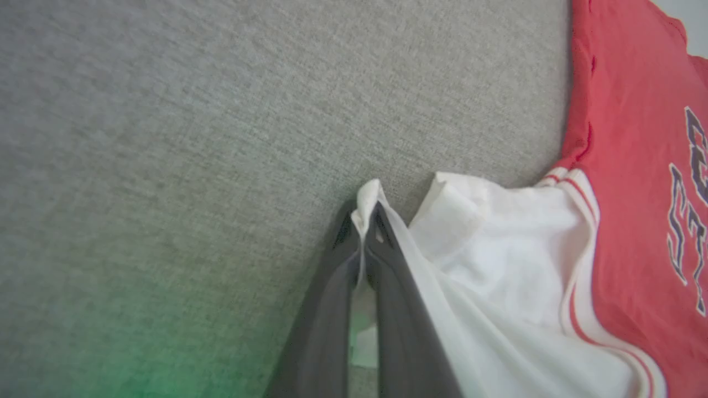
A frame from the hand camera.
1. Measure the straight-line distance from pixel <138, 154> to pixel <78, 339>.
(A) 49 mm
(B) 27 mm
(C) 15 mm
A
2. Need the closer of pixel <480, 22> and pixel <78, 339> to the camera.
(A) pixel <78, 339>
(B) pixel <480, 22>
A
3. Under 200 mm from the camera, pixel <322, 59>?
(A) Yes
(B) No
A
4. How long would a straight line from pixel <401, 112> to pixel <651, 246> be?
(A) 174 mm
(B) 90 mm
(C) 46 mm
A
